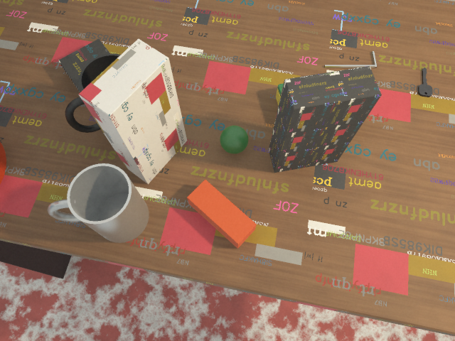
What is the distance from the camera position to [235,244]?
1.529ft

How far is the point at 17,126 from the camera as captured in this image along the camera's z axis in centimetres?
55.1

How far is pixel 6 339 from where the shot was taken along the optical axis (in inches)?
50.02

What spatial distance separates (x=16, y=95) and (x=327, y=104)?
1.550 feet

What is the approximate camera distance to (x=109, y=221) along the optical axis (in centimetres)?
39.6

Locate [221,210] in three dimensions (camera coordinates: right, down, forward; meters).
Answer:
(-0.008, 0.051, 0.470)

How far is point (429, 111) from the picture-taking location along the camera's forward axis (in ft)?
1.835

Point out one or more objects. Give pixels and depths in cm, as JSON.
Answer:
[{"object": "ball", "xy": [234, 139], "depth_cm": 50.0}, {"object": "hex key", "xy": [355, 65], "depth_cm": 58.8}]

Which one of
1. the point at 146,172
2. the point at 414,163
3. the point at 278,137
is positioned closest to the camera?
the point at 278,137

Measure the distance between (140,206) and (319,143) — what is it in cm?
23.2

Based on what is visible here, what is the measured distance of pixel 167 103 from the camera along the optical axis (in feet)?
1.397

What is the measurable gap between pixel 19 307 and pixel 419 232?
1344mm

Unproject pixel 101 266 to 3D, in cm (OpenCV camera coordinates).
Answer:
(-46.3, 35.4, 136.3)

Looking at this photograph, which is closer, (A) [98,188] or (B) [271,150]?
(A) [98,188]

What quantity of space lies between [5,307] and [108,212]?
1.112 m

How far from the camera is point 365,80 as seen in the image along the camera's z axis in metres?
0.380

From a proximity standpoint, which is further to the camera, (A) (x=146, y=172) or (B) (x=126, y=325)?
(B) (x=126, y=325)

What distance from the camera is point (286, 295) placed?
458 millimetres
